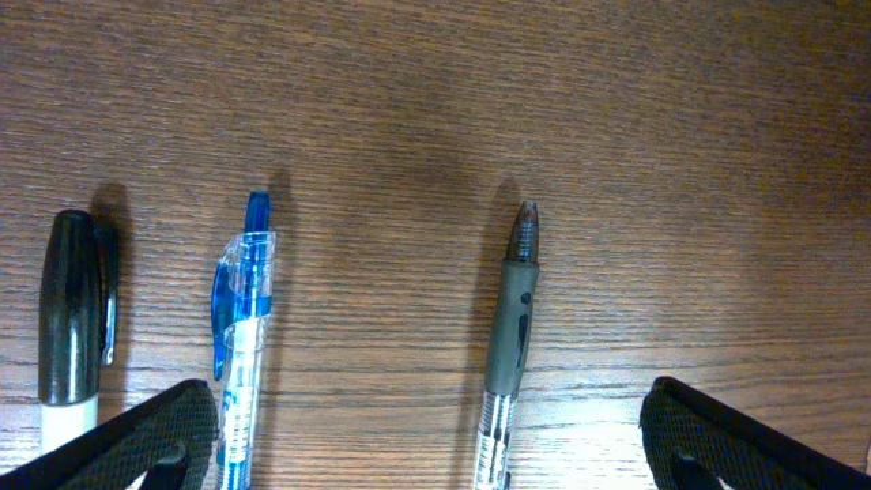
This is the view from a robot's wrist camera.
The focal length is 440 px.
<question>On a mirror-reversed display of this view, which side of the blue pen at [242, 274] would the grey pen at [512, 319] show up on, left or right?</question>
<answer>left</answer>
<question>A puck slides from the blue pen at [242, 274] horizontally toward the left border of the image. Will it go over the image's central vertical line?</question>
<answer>no</answer>
